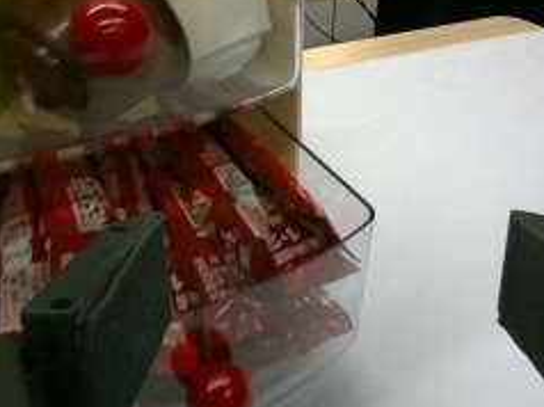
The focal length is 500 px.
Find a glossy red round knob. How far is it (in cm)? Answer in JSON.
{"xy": [110, 28], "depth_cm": 10.6}
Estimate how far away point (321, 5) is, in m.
1.718
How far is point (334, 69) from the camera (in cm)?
42.4
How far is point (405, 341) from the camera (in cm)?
20.9
